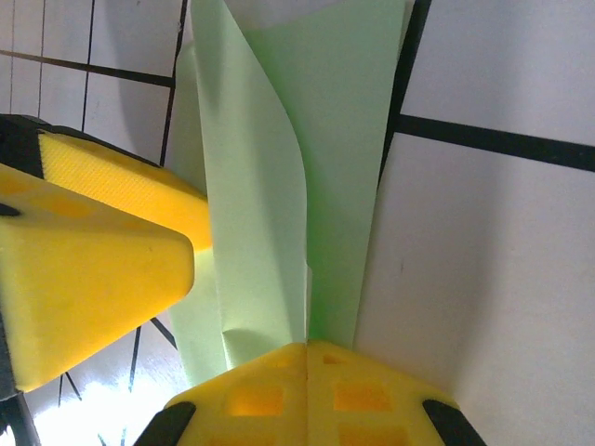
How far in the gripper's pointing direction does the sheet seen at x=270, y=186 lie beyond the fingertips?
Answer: Roughly 1.0 in ahead of the tips.
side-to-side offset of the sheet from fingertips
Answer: Estimate: 0.4 in left.
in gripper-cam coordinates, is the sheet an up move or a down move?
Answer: Shift up, then it points at the sheet.
